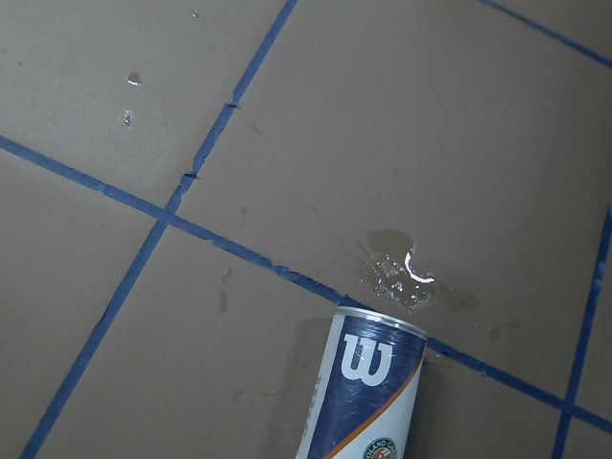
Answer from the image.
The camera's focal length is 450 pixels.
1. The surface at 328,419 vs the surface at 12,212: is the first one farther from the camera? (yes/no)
No.
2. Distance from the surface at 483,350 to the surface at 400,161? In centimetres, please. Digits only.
19.1
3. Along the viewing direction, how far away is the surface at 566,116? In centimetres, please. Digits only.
48.4
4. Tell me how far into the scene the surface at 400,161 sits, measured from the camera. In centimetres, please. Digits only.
43.8
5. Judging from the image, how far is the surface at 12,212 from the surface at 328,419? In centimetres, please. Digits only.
30.3
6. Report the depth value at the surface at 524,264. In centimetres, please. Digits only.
42.6
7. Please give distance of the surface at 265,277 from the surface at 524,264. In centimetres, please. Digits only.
24.7
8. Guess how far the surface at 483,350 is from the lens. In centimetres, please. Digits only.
39.7
